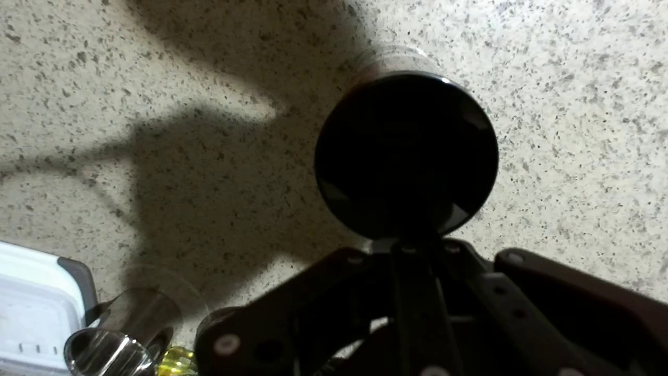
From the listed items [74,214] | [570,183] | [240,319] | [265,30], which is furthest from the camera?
[74,214]

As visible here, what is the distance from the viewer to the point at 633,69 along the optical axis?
336 mm

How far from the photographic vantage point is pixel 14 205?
17.36 inches

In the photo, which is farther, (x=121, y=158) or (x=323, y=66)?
(x=121, y=158)

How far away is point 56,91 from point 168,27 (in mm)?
140

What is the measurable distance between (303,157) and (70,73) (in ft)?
0.797

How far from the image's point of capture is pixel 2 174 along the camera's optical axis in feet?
1.398

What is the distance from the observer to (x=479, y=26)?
0.333 metres

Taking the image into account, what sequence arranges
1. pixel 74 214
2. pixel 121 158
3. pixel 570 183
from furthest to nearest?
pixel 74 214 > pixel 121 158 > pixel 570 183

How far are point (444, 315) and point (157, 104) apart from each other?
374mm

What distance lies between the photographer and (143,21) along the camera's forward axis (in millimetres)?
353

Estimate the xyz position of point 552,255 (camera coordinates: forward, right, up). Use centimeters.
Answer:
(41.2, 23.2, -7.2)

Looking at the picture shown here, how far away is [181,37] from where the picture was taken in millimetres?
356

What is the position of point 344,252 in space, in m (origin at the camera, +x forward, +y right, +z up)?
(0.121, 0.002, -0.020)

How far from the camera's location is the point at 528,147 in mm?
370

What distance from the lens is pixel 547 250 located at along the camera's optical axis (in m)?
0.410

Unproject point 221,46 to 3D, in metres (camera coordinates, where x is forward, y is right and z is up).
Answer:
(0.356, -0.108, 0.133)

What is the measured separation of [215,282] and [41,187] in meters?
0.220

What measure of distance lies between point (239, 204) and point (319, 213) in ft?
0.288

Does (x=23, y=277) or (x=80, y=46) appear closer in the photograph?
(x=80, y=46)

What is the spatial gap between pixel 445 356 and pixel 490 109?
329 millimetres

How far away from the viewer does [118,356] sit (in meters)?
0.438

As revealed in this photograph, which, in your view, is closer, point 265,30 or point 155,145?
point 265,30
